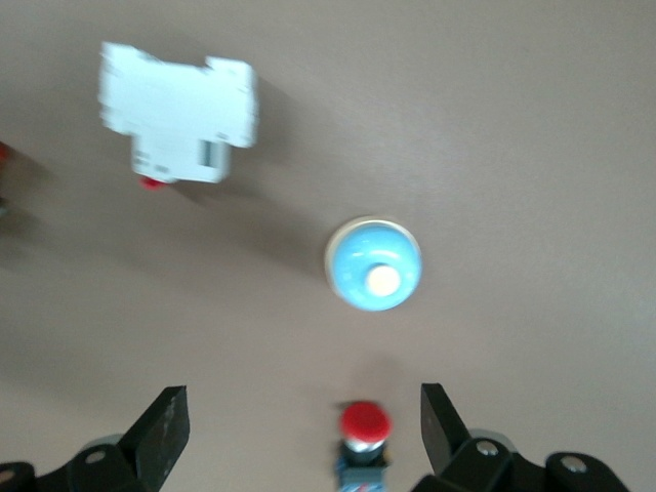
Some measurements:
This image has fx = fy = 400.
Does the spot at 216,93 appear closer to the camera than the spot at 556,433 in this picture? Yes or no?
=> yes
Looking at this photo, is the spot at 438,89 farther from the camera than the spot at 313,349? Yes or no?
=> no
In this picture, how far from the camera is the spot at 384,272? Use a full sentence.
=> Judging by eye, the spot at 384,272 is 9.6 inches from the camera.
